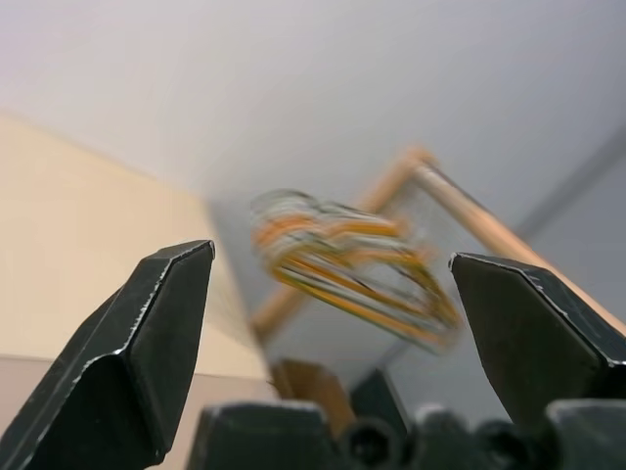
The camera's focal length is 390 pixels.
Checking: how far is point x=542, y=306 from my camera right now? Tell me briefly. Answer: Seen from the camera, point x=542, y=306 lies at a depth of 7.0 centimeters.
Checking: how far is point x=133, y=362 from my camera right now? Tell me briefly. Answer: Seen from the camera, point x=133, y=362 lies at a depth of 5.9 centimeters.
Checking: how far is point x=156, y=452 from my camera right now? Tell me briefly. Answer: Seen from the camera, point x=156, y=452 lies at a depth of 6.8 centimeters.
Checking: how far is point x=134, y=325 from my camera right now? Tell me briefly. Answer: Seen from the camera, point x=134, y=325 lies at a depth of 6.2 centimeters.
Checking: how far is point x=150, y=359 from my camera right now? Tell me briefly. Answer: Seen from the camera, point x=150, y=359 lies at a depth of 6.3 centimeters.
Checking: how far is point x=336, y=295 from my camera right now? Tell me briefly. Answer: Seen from the camera, point x=336, y=295 lies at a depth of 41.6 centimeters.
